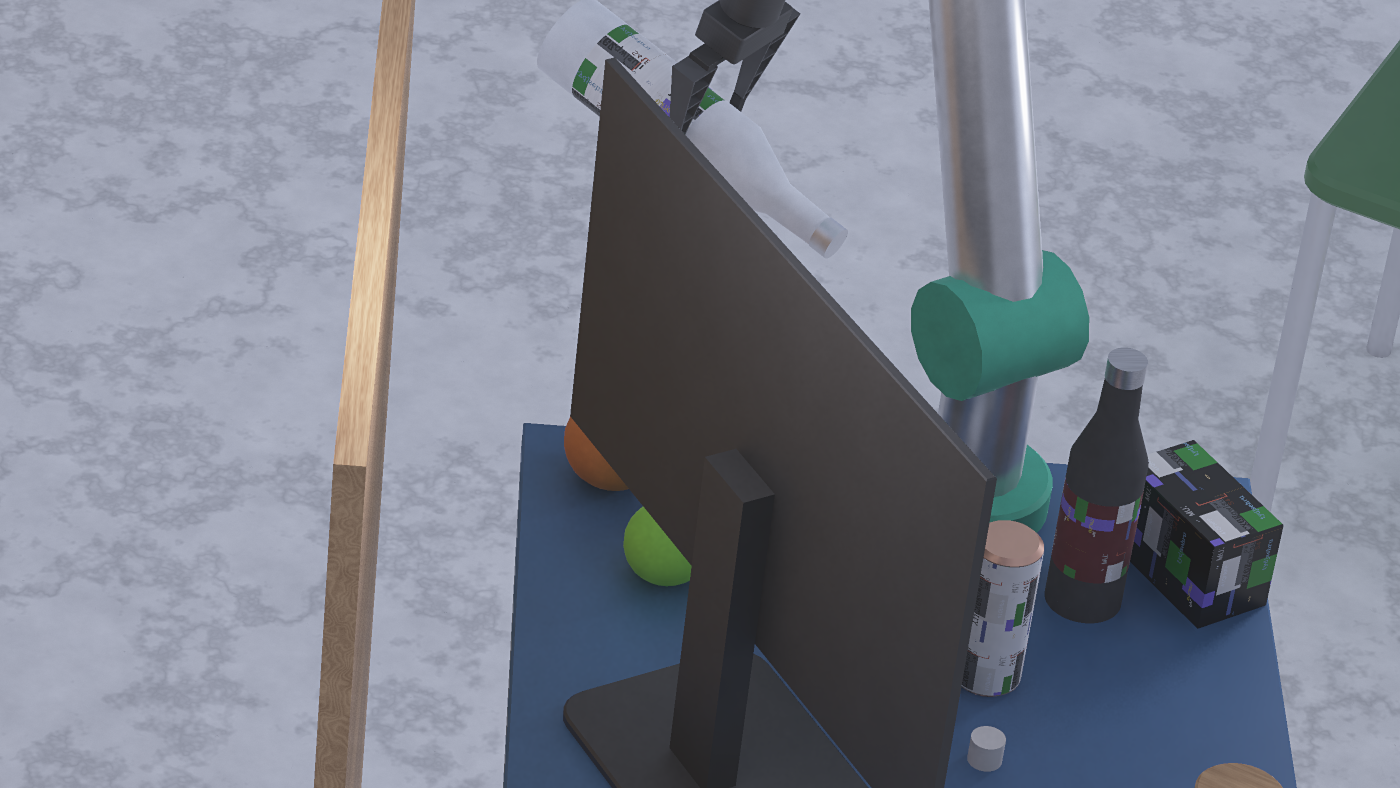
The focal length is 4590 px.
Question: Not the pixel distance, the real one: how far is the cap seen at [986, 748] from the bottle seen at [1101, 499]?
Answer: 0.22 m

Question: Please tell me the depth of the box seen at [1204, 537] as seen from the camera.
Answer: 3.49 m

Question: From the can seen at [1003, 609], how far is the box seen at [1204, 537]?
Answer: 0.20 m

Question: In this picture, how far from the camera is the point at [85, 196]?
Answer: 5.16 m

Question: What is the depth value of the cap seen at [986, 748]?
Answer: 3.36 m

